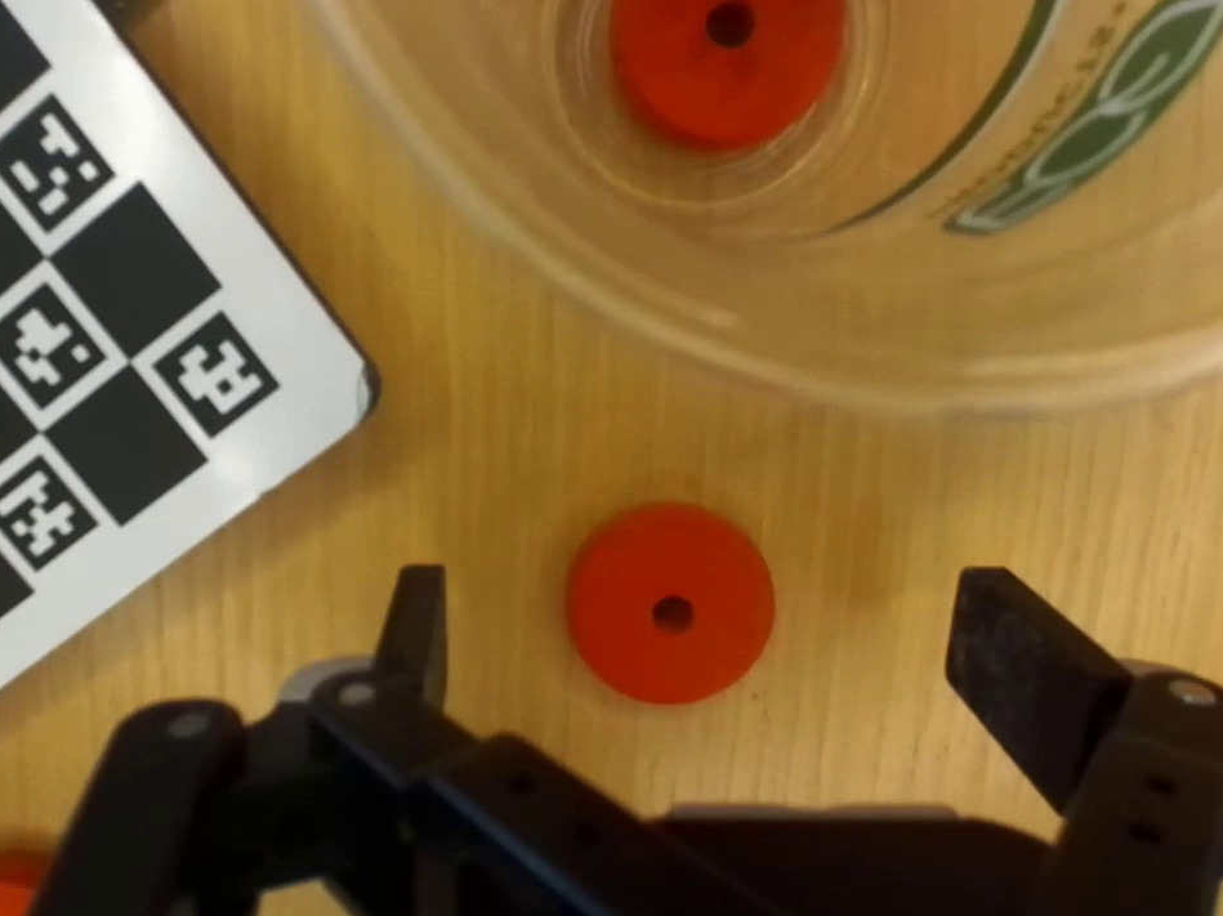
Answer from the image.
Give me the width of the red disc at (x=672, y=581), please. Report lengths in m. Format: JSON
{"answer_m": 0.036}

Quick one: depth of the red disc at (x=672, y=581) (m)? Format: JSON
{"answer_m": 0.167}

